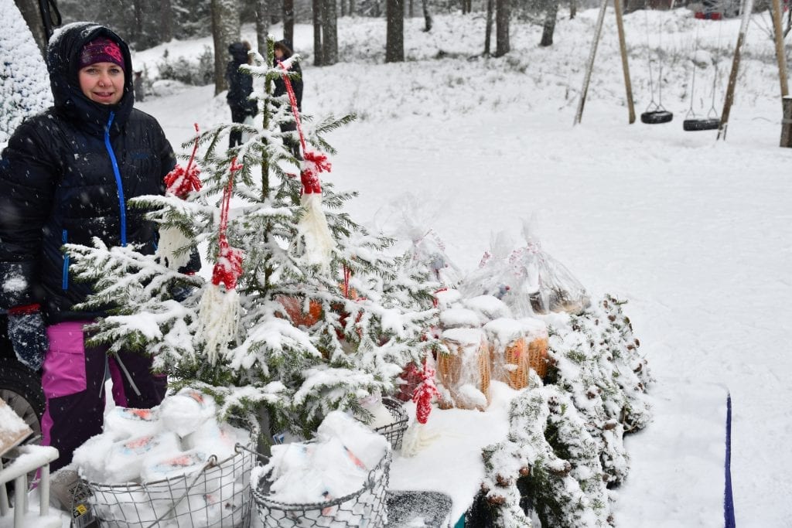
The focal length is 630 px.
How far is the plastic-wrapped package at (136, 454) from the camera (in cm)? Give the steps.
Endpoints: (103, 467), (181, 449)
Real span ≈ 21.5 cm
Apparent span = √((181 - 103)² + (467 - 449)²) = 80 px
Distance = focal length × real span / apparent span = 630 × 21.5 / 80 = 169.3 cm
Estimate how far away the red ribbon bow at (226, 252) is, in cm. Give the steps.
Endpoints: (241, 164), (225, 288)
Real span ≈ 35.4 cm
Apparent span = √((241 - 225)² + (288 - 164)²) = 125 px
Distance = focal length × real span / apparent span = 630 × 35.4 / 125 = 178.4 cm
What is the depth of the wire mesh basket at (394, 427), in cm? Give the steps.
Endpoints: (401, 404), (391, 447)
Real span ≈ 17.3 cm
Apparent span = √((401 - 391)² + (447 - 404)²) = 44 px
Distance = focal length × real span / apparent span = 630 × 17.3 / 44 = 247.7 cm
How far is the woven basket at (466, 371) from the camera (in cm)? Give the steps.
Endpoints: (459, 343), (459, 408)
Real span ≈ 29.2 cm
Apparent span = 408 - 343 = 65 px
Distance = focal length × real span / apparent span = 630 × 29.2 / 65 = 283.0 cm
